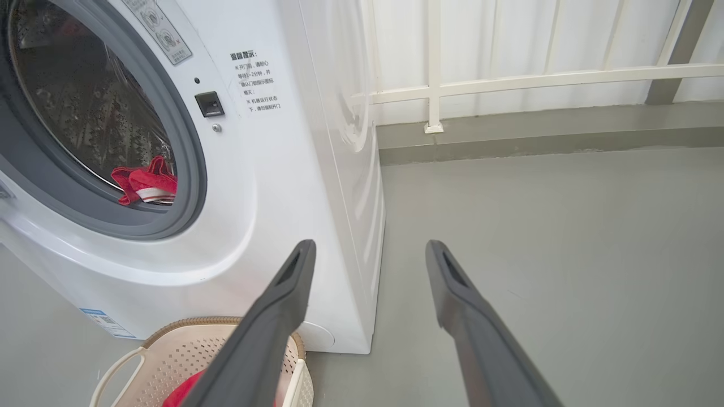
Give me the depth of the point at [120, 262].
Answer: 45.9cm
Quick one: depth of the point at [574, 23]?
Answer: 95.0cm
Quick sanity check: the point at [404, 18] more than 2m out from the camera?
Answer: no
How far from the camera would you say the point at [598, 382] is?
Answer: 44.9cm
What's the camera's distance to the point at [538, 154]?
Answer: 105.9cm
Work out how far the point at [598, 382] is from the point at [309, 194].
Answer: 56.6cm
